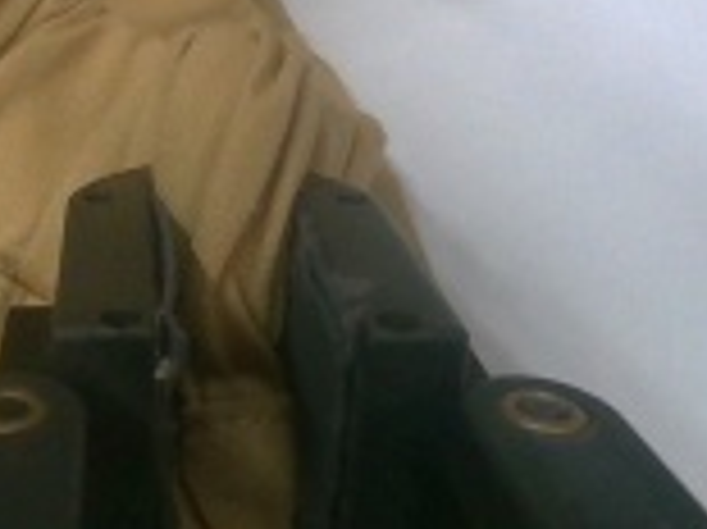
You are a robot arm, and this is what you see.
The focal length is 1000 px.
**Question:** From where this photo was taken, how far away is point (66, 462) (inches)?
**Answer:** 2.5

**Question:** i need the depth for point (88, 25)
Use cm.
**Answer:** 13.5

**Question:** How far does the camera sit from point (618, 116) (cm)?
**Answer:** 16.0

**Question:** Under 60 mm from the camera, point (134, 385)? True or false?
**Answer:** False

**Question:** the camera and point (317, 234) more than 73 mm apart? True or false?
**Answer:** True

